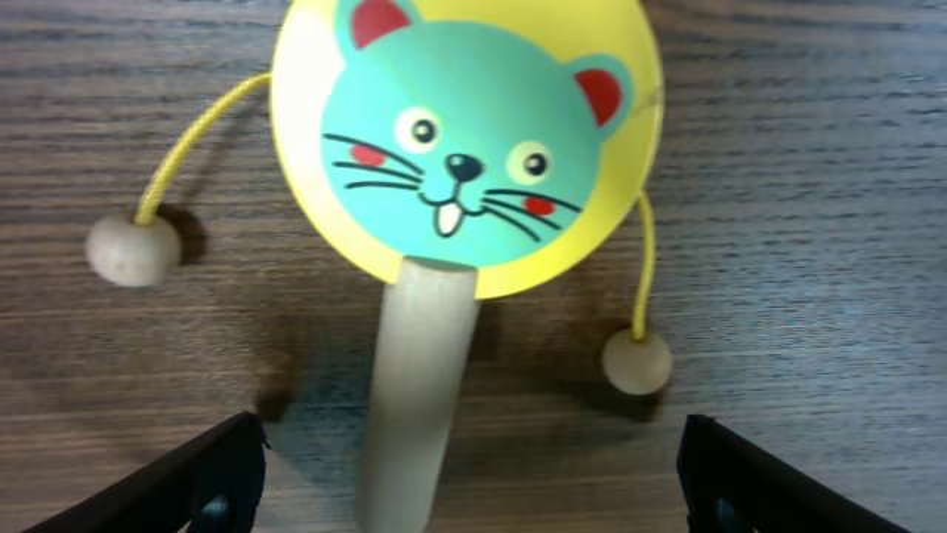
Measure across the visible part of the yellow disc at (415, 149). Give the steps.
Physical size: about 5.1 cm
Edges: (278, 149), (656, 149)
Size in the image = 656 - 278 = 378 px
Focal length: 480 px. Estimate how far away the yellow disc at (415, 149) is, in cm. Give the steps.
Distance = focal length * physical size / size in the image = 480 * 5.1 / 378 = 6.5 cm
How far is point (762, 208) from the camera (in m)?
0.079
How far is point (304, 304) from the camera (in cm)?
8.8
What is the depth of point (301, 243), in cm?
8.2
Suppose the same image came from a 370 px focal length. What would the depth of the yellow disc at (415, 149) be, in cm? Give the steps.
Distance = focal length * physical size / size in the image = 370 * 5.1 / 378 = 5.0 cm
